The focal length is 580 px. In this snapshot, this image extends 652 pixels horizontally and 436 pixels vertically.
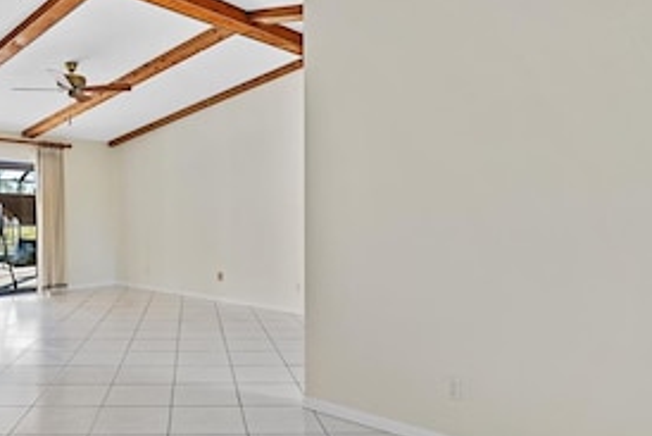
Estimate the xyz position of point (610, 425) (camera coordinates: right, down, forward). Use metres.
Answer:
(1.22, 0.93, 2.93)

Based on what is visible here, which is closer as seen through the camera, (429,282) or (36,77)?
(429,282)

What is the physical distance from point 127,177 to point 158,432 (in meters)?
6.68

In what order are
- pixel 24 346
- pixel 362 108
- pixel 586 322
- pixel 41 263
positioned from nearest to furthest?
pixel 586 322 → pixel 362 108 → pixel 24 346 → pixel 41 263

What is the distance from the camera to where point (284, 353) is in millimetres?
5200

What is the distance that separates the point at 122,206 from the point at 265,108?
3.44 m

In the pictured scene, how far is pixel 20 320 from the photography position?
20.4ft

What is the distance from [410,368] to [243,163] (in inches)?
186

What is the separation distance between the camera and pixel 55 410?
341 cm

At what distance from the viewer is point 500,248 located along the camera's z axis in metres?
3.16

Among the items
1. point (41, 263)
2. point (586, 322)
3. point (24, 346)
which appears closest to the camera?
point (586, 322)

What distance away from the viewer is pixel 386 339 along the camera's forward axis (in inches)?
138

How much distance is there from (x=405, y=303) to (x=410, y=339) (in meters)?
0.20

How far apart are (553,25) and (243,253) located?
526cm

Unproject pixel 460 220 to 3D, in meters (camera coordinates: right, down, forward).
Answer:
(0.65, 0.02, 3.27)

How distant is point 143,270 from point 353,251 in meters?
6.19

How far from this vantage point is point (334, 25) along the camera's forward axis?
3671 mm

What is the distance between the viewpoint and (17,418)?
10.7 ft

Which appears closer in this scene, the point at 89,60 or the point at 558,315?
the point at 558,315

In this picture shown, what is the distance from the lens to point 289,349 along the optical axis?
538 centimetres

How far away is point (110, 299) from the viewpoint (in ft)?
25.9

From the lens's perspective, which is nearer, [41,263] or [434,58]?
[434,58]

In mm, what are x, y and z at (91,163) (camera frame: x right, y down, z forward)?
(-3868, -891, 8878)
